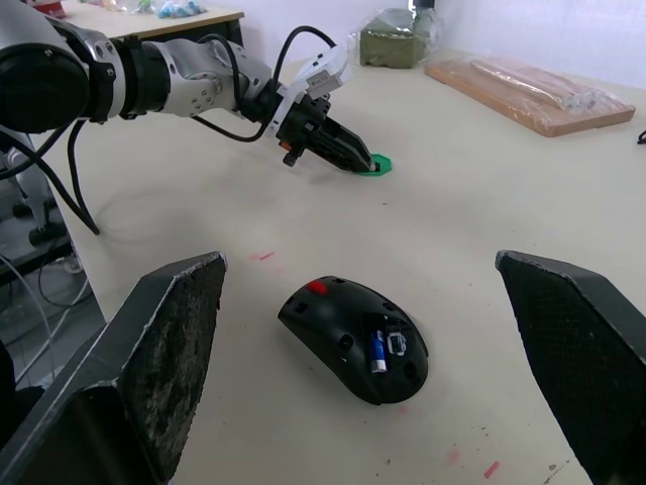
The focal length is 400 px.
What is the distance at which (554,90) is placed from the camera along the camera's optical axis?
553 millimetres

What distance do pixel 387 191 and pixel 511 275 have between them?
0.325 m

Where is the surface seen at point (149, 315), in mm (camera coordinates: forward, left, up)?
(64, 28, -12)

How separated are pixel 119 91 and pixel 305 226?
19.1 centimetres

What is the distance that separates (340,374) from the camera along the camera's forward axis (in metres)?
0.241

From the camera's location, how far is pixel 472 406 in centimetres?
22.7

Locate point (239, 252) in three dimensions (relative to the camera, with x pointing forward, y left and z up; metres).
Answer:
(0.350, 0.072, -0.011)

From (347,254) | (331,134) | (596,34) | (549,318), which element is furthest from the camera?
(596,34)

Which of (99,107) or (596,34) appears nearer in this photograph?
(99,107)

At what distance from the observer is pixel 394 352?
0.775 feet

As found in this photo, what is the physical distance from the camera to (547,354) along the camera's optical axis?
8.1 centimetres

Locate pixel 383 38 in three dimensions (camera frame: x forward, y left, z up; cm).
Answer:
(75.3, -12.0, 38.5)

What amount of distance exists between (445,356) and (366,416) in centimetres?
6.7

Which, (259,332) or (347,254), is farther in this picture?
(347,254)

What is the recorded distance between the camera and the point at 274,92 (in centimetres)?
40.4

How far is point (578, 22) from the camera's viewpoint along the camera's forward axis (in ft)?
2.377

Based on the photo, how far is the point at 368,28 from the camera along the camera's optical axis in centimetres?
76.5

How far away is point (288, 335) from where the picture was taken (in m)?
0.275

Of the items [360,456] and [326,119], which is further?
[326,119]

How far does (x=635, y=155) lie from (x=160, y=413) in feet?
1.871

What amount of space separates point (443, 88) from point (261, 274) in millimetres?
517

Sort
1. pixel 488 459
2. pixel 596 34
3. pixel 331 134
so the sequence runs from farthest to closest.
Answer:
pixel 596 34
pixel 331 134
pixel 488 459

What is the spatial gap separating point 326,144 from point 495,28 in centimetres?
67.7
